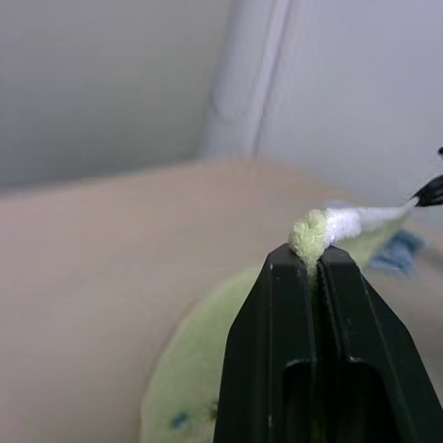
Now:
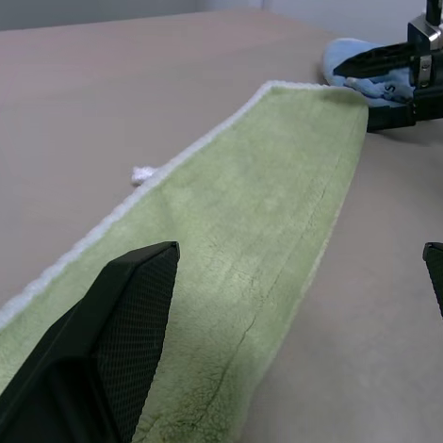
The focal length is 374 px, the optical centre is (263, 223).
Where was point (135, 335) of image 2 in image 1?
on the gripper
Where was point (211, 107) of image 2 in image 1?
[229, 255]
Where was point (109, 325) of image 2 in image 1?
on the gripper
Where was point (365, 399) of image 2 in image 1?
out of view
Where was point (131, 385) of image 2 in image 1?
on the gripper
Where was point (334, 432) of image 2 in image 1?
out of view
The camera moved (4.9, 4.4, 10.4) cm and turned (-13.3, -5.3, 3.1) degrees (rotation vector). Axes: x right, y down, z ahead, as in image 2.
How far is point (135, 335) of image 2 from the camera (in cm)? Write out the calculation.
In image 1: it moves with the camera, so can't triangulate
Depth ≈ 7.2 cm
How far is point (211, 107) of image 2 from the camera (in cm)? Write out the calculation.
In image 1: (229, 255)
Lens distortion: small
Corrected for the turn = (229, 255) rotated by (13.3, 5.3, -3.1) degrees = (263, 169)
Parallax in y = 169 - 107 = 62 px
Pixels from centre = 169 - 223 = -54 px
Depth = (focal length * move down - pixels from centre * move ahead) / parallax = (374 * 4.4 - (-54) * 10.4) / 62 = (1645.6 - (-561.6)) / 62 = 2207.2 / 62 = 35.6 cm
